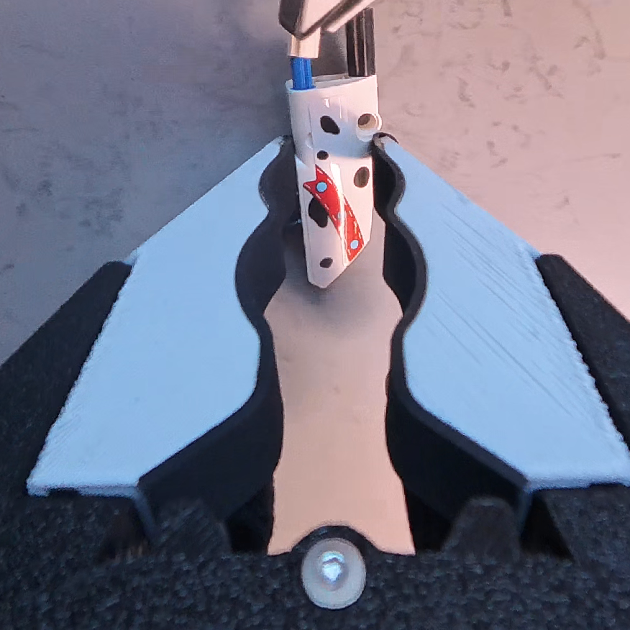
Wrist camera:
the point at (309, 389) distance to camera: 169 millimeters
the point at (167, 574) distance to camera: 58 millimeters
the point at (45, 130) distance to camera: 145 millimeters
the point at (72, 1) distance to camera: 136 millimeters
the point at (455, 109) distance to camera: 151 millimeters
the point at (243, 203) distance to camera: 106 millimeters
